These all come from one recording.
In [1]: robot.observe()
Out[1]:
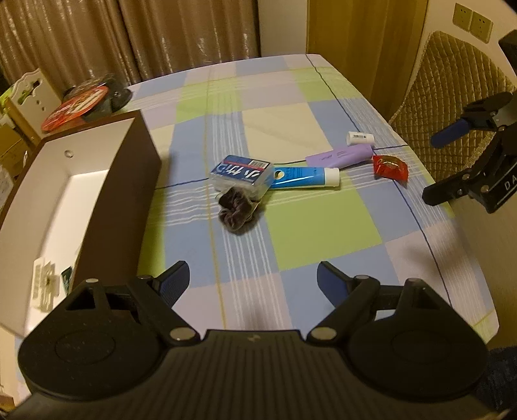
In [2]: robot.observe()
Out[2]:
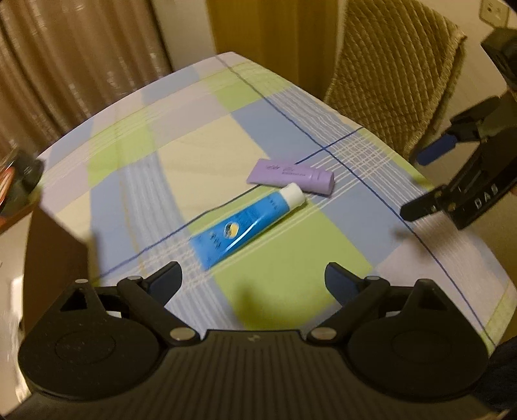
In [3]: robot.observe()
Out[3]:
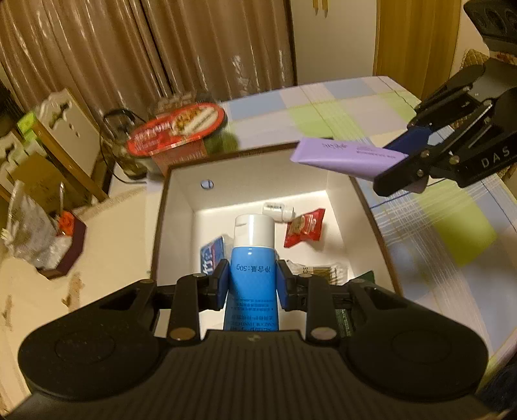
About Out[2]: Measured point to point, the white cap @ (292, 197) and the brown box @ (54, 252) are 11.7 inches apart.
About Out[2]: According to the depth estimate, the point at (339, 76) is 31.2 inches from the camera.
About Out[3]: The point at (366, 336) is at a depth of 2.1 inches.
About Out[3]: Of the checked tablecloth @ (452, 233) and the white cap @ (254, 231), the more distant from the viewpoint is the checked tablecloth.
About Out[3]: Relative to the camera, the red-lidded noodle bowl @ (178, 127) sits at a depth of 17.2 inches.
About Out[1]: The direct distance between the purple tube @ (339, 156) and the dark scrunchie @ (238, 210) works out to 7.5 inches.
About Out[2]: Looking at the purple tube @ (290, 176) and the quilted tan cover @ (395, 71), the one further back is the quilted tan cover.
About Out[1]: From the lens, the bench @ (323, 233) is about 12.3 inches away.
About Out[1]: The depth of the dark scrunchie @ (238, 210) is 12.0 inches.
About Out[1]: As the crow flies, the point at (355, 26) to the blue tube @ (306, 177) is 26.9 inches.
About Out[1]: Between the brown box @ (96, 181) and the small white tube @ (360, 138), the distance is 19.8 inches.
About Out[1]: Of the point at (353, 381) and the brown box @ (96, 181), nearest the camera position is the point at (353, 381).
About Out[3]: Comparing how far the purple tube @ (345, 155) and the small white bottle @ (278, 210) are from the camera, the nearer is the purple tube.
